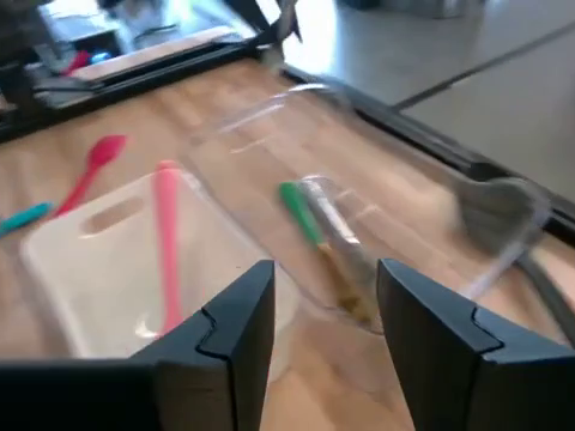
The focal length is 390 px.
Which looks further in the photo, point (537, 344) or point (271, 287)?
point (271, 287)

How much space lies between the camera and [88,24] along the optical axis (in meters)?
2.094

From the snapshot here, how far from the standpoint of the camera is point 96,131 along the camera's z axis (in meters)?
0.574

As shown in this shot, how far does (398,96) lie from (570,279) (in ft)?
6.933

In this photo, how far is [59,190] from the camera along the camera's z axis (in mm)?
479

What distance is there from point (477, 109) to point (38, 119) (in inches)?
83.64

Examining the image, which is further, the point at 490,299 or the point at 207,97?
the point at 207,97

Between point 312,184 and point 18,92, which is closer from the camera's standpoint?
point 312,184

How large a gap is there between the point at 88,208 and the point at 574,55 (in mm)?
3080

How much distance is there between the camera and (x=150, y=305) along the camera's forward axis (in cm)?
34.7

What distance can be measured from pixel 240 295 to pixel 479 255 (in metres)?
0.336

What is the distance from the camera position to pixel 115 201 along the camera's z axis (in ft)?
1.119

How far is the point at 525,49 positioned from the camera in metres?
2.558

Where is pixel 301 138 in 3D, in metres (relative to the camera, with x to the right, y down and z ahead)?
(0.018, -0.103, 0.517)

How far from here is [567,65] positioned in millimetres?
2352

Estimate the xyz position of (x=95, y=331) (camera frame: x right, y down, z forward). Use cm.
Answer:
(-16.4, 9.9, 33.5)

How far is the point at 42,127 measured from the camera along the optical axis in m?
0.590

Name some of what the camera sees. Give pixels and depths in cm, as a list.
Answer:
- dark ladle (500, 206): 37.8 cm
